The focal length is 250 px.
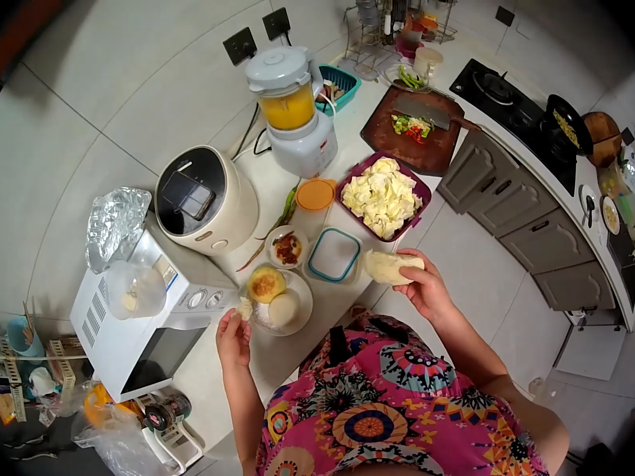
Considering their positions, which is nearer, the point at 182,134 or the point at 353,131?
the point at 182,134

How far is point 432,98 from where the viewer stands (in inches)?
29.35

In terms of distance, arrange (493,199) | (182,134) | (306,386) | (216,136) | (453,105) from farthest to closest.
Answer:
(493,199) > (453,105) > (216,136) > (182,134) > (306,386)

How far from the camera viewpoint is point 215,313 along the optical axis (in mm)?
595

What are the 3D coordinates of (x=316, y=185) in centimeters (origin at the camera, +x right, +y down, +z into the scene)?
(-0.2, -14.8, 67.5)

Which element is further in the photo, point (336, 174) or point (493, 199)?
point (493, 199)

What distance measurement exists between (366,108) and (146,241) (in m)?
0.782

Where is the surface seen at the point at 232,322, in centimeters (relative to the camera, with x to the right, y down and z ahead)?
(-15.2, 15.3, 40.3)

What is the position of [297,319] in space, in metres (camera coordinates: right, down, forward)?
(-0.049, 0.202, 0.585)

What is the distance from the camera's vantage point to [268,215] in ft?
2.268

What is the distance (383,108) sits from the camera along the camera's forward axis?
0.743 metres

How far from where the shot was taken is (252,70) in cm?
38.9

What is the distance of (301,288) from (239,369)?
0.290 metres

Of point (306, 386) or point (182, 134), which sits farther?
point (182, 134)

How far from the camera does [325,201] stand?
66.5 cm

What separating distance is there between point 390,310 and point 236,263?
2.927 ft

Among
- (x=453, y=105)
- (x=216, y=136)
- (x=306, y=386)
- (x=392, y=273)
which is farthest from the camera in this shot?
(x=453, y=105)

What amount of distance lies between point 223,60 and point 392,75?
644 mm

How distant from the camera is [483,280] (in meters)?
1.281

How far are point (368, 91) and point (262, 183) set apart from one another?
52.9cm

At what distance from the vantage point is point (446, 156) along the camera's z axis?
674 mm

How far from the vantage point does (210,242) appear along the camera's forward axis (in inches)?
21.23

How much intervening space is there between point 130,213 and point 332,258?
0.514 m
